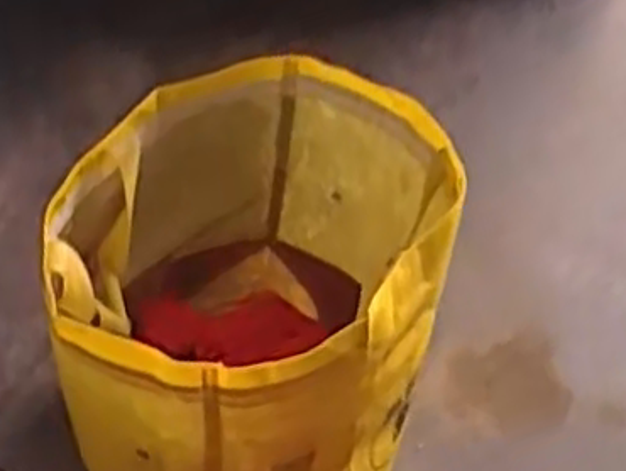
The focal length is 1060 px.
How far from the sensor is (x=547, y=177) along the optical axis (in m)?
0.978

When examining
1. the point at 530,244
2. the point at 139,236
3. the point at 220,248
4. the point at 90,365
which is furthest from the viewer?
the point at 530,244

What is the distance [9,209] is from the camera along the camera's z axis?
0.859 metres

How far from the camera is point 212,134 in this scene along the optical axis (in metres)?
0.720

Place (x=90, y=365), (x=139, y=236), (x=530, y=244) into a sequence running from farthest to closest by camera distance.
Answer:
(x=530, y=244)
(x=139, y=236)
(x=90, y=365)

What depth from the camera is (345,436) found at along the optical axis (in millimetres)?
624

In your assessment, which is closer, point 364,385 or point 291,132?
point 364,385

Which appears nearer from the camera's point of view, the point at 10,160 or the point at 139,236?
the point at 139,236

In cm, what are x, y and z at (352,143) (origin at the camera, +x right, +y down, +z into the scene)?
(2.7, -6.2, 72.3)

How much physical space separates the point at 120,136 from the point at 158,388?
0.167 metres

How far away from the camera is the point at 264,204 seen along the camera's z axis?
79.0 cm

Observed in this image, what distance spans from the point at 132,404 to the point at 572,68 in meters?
0.637

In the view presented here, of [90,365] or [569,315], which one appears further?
[569,315]

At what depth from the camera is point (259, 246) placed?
82.9 centimetres

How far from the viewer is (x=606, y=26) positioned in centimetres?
110.1

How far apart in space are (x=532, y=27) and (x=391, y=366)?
1.881 ft

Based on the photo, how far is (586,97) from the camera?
1.024 metres

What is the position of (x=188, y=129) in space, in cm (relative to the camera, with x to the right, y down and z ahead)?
(-8.3, -7.0, 70.8)

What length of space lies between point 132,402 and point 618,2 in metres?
0.775

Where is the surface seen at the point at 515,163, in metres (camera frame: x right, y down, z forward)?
(0.184, -0.065, 0.987)

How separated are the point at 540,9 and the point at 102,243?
61.1 centimetres

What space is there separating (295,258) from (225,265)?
0.055 metres

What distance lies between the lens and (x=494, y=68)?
1.059 metres
